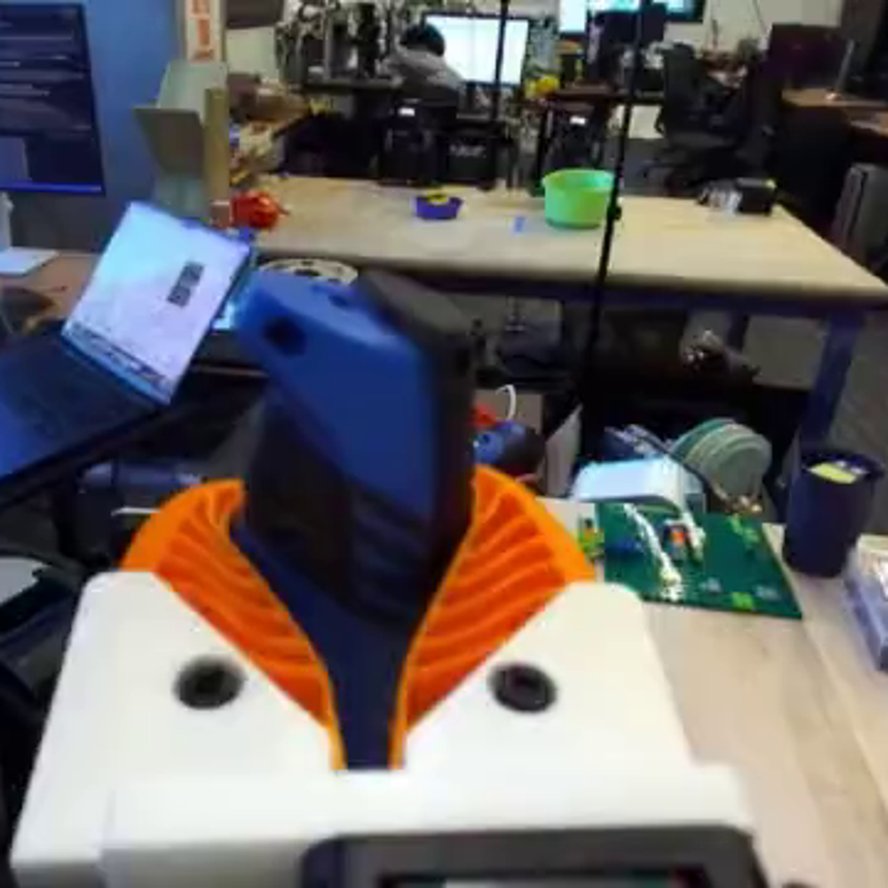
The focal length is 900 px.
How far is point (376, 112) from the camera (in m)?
3.60
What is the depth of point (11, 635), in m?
0.41
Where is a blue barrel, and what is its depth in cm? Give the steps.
Position in the image: (839, 472)
Opposite edges: (806, 573), (847, 452)
Size in pixels = √((847 − 806)² + (573 − 452)²) = 128 px
Physical size ≈ 11.6 cm
Distance = focal length × physical size ÷ size in pixels = 900 × 11.6 ÷ 128 = 81.6 cm
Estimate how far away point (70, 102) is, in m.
1.82
